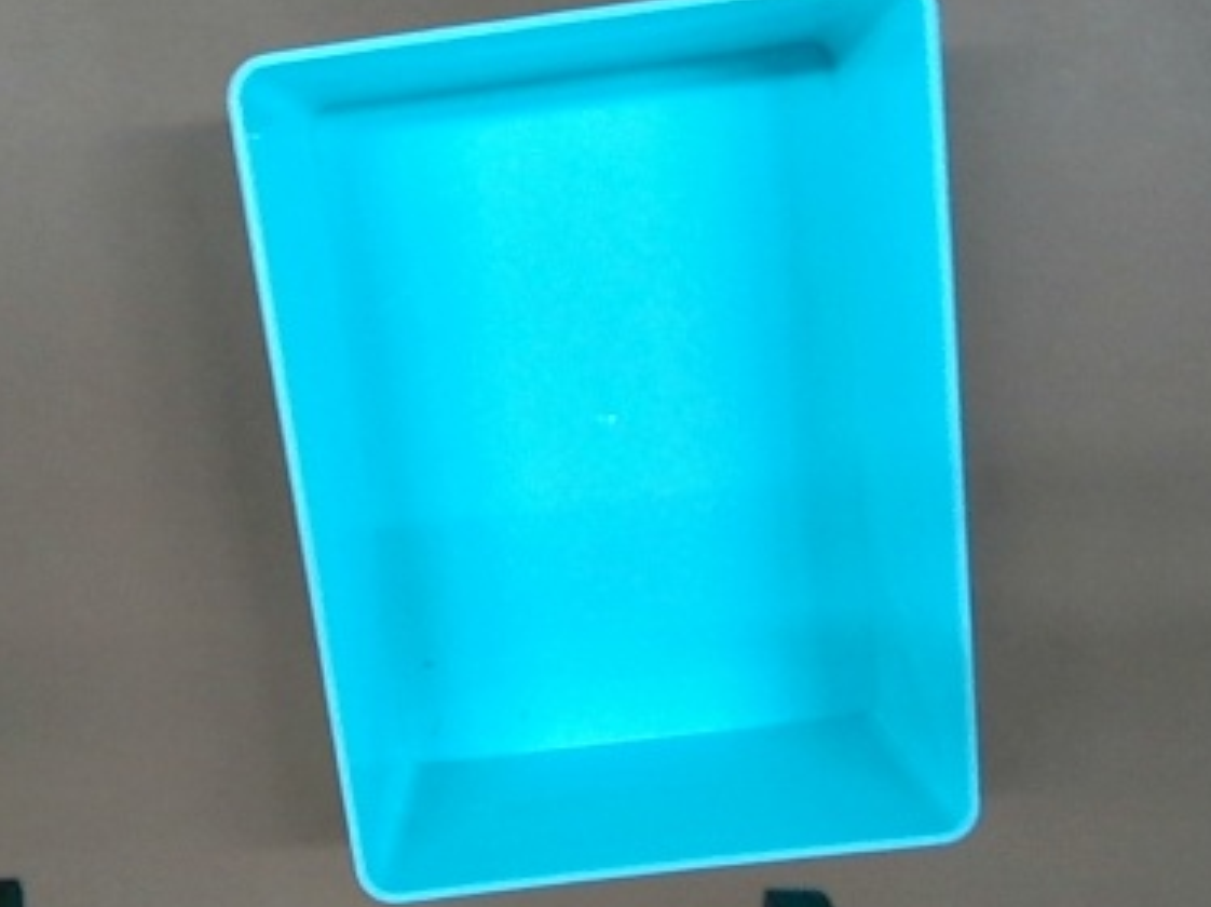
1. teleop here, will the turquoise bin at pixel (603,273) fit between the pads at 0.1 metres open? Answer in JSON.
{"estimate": false}
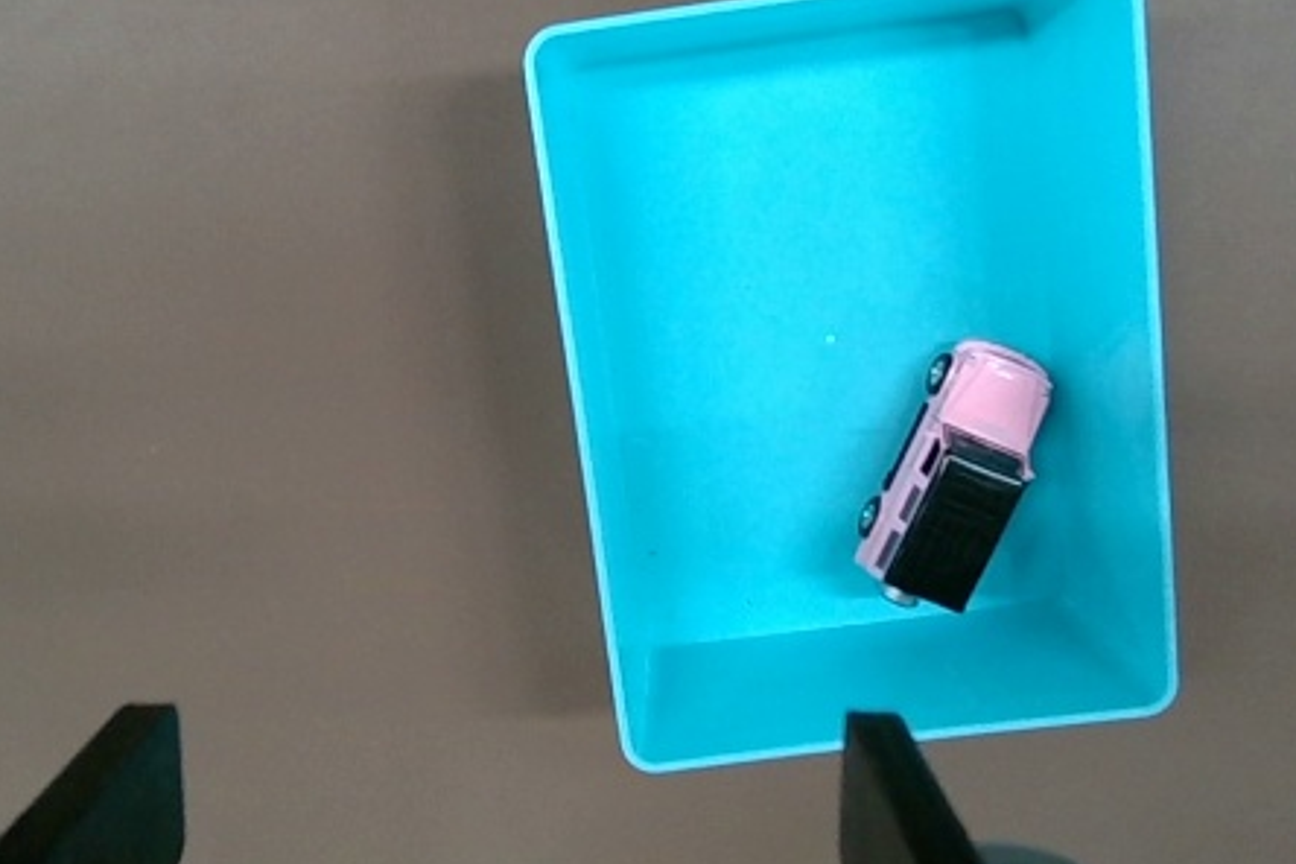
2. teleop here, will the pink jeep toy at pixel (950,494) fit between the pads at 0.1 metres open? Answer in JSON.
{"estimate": true}
